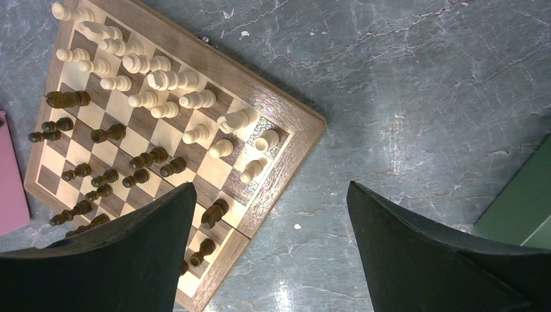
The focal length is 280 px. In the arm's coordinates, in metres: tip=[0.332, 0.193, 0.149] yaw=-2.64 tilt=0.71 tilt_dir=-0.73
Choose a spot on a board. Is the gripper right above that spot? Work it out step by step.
Board: at (243, 92)
Spot straight below the gripper: (305, 149)
Error right in the picture ≈ -0.057 m
Error up in the picture ≈ 0.050 m
Picture right, in the arm's axes = (cos(yaw), sin(yaw)) = (cos(-2.64), sin(-2.64)) = (-0.877, -0.481)
Picture up, in the arm's axes = (-sin(yaw), cos(yaw)) = (0.481, -0.877)
Move = error right × picture right + error up × picture up = -0.057 × (-0.877, -0.481) + 0.050 × (0.481, -0.877) = (0.074, -0.016) m
New position = tip + move = (0.332, 0.193) + (0.074, -0.016) = (0.406, 0.177) m
Length of the move = √(0.074² + (-0.016)²) = 0.076 m
Lined up (within 0.02 m)? 0.076 ≥ 0.02, so no
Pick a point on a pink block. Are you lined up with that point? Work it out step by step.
Pink block: at (14, 208)
Spot straight below the gripper: (305, 149)
Error right in the picture ≈ -0.413 m
Error up in the picture ≈ -0.103 m
Picture right, in the arm's axes = (cos(yaw), sin(yaw)) = (cos(-2.64), sin(-2.64)) = (-0.877, -0.481)
Picture up, in the arm's axes = (-sin(yaw), cos(yaw)) = (0.481, -0.877)
Move = error right × picture right + error up × picture up = -0.413 × (-0.877, -0.481) + (-0.103) × (0.481, -0.877) = (0.313, 0.289) m
New position = tip + move = (0.332, 0.193) + (0.313, 0.289) = (0.645, 0.482) m
Length of the move = √(0.313² + 0.289²) = 0.426 m
Lined up (within 0.02 m)? 0.426 ≥ 0.02, so no
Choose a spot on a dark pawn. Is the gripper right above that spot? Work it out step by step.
Dark pawn: at (207, 246)
Spot straight below the gripper: (305, 149)
Error right in the picture ≈ -0.105 m
Error up in the picture ≈ -0.111 m
Picture right, in the arm's axes = (cos(yaw), sin(yaw)) = (cos(-2.64), sin(-2.64)) = (-0.877, -0.481)
Picture up, in the arm's axes = (-sin(yaw), cos(yaw)) = (0.481, -0.877)
Move = error right × picture right + error up × picture up = -0.105 × (-0.877, -0.481) + (-0.111) × (0.481, -0.877) = (0.039, 0.148) m
New position = tip + move = (0.332, 0.193) + (0.039, 0.148) = (0.371, 0.341) m
Length of the move = √(0.039² + 0.148²) = 0.153 m
Lined up (within 0.02 m)? 0.153 ≥ 0.02, so no
